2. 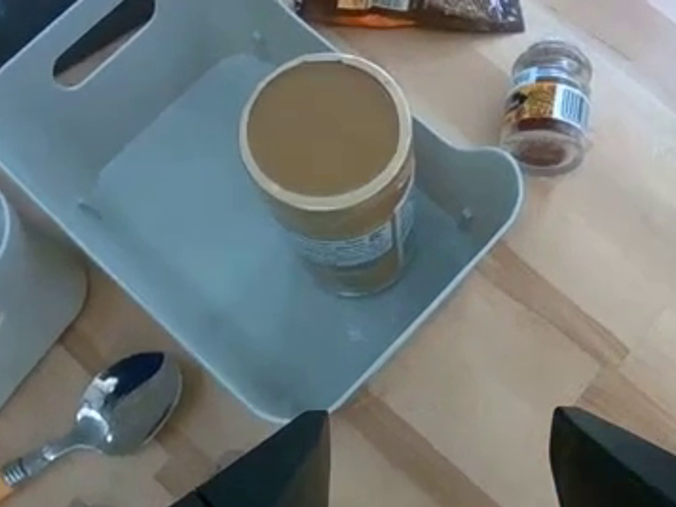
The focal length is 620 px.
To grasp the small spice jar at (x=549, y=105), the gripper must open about 1.6 in.
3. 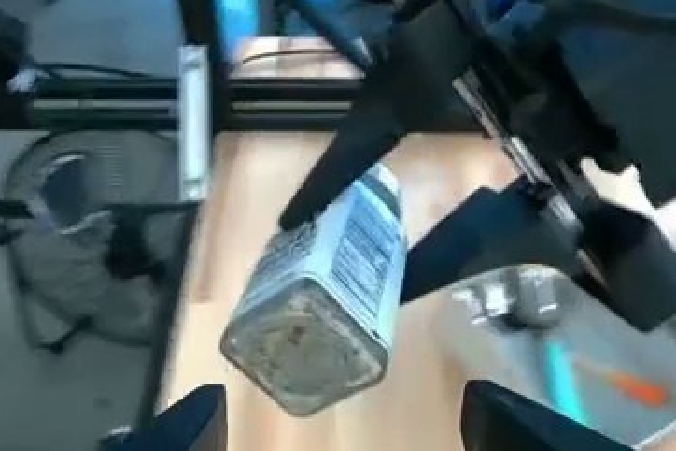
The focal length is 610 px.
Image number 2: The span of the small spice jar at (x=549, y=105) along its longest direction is 2.5 in.
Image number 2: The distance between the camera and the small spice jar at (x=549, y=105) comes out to 11.3 in.
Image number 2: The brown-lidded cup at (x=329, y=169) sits 8.0 in from the camera.
